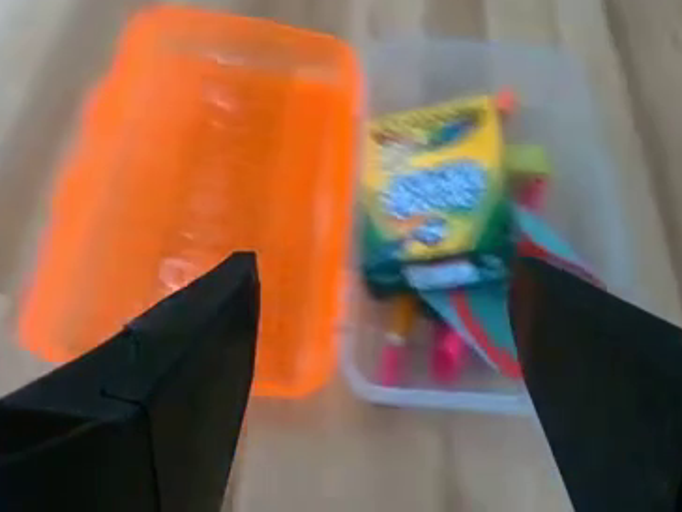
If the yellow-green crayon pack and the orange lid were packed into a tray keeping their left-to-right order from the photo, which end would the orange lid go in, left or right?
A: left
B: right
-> A
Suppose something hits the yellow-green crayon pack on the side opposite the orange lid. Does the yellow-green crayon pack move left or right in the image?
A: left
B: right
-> A
